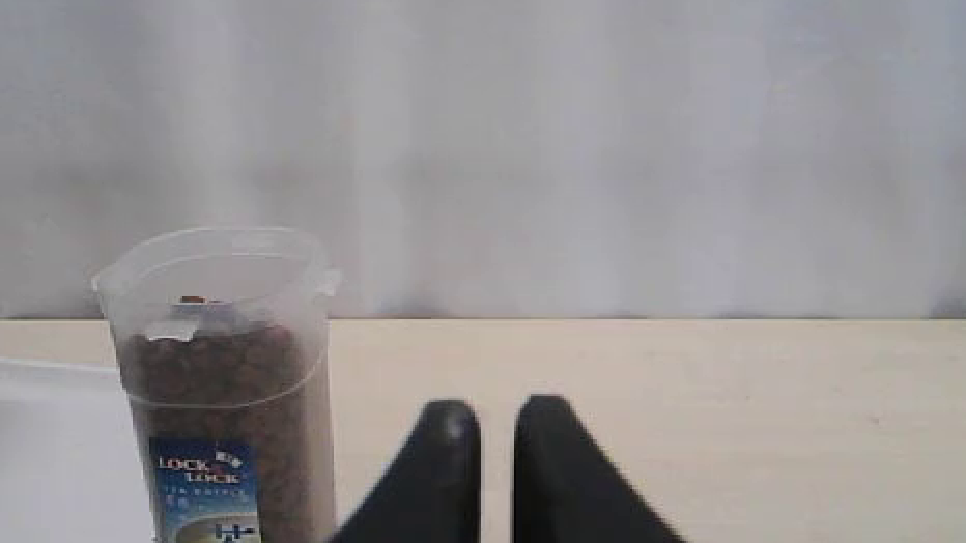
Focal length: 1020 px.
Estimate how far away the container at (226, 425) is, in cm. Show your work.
True span ≈ 7.0 cm
Edges: (140, 450), (328, 408)
Span in the image = √((328 - 140)² + (450 - 408)²) = 193 px
Depth = focal length · true span / span in the image = 1020 · 7.0 / 193 = 37.0 cm
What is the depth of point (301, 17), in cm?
66.3
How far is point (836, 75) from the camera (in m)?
0.662
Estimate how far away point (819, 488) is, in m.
0.537
